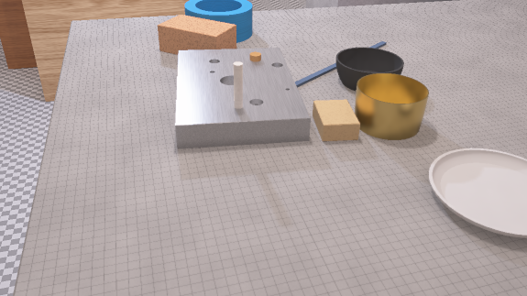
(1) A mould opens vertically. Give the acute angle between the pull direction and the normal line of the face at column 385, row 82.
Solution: 89 deg.
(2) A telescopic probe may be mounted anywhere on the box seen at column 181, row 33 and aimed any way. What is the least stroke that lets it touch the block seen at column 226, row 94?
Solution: 0.7 inches.
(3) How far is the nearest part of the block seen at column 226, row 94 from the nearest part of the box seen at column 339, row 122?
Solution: 0.5 inches.
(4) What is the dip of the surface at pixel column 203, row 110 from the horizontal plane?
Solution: 0 deg.
